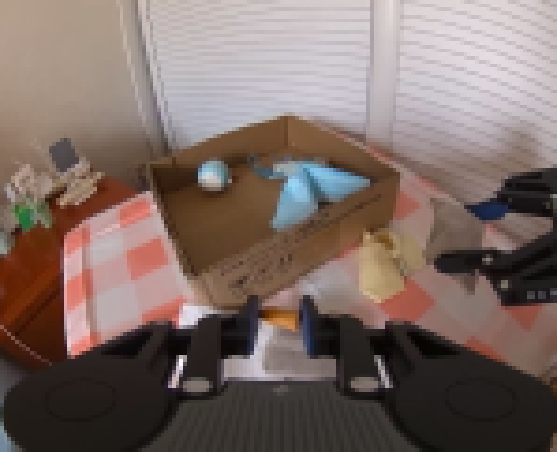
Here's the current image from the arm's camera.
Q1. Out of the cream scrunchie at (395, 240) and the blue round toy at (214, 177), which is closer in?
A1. The cream scrunchie.

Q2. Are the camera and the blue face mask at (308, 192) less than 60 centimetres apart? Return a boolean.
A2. True

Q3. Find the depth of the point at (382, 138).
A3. Close to 50.2 centimetres.

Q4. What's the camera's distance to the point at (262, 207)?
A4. It's about 37.7 centimetres away.

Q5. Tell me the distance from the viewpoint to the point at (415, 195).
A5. Approximately 38.9 centimetres.

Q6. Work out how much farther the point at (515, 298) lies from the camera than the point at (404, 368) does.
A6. Roughly 5.6 centimetres farther from the camera.

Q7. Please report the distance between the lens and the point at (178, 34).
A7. About 65.4 centimetres.

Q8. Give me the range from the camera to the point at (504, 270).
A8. I'd estimate 14.2 centimetres.

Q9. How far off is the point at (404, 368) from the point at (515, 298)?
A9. Around 12.0 centimetres, point to point.

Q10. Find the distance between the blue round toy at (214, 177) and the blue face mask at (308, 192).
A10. I'd say 13.9 centimetres.

